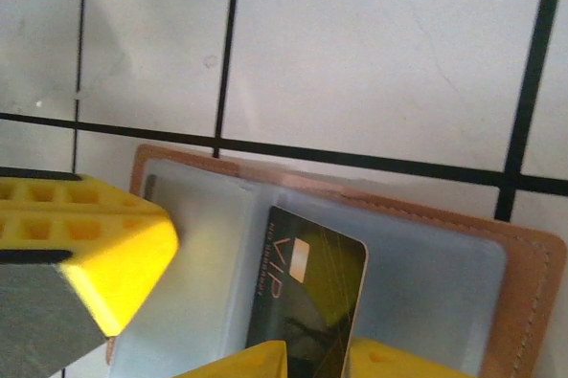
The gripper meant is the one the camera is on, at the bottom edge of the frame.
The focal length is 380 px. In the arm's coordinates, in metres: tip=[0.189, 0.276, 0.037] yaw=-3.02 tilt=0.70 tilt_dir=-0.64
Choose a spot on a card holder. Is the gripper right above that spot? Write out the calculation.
Card holder: at (460, 274)
Going straight down, the gripper lands at: (327, 351)
Gap right in the image ≈ 0.031 m
Gap up in the image ≈ 0.020 m
Image right, in the arm's axes = (cos(yaw), sin(yaw)) = (cos(-3.02), sin(-3.02)) = (-0.993, -0.121)
Image up, in the arm's axes = (-sin(yaw), cos(yaw)) = (0.121, -0.993)
Move = gap right × image right + gap up × image up = 0.031 × (-0.993, -0.121) + 0.020 × (0.121, -0.993) = (-0.028, -0.024) m
Target = tip + move = (0.189, 0.276) + (-0.028, -0.024) = (0.161, 0.252) m
Distance to move = √((-0.028)² + (-0.024)²) = 0.037 m
Lined up (within 0.02 m)? 0.037 ≥ 0.02, so no
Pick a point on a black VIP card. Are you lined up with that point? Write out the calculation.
Black VIP card: at (305, 293)
Going straight down, the gripper lands at: (327, 351)
Gap right in the image ≈ -0.009 m
Gap up in the image ≈ 0.014 m
Image right, in the arm's axes = (cos(yaw), sin(yaw)) = (cos(-3.02), sin(-3.02)) = (-0.993, -0.121)
Image up, in the arm's axes = (-sin(yaw), cos(yaw)) = (0.121, -0.993)
Move = gap right × image right + gap up × image up = -0.009 × (-0.993, -0.121) + 0.014 × (0.121, -0.993) = (0.011, -0.013) m
Target = tip + move = (0.189, 0.276) + (0.011, -0.013) = (0.200, 0.263) m
Distance to move = √(0.011² + (-0.013)²) = 0.017 m
Lined up (within 0.02 m)? 0.017 < 0.02, so yes
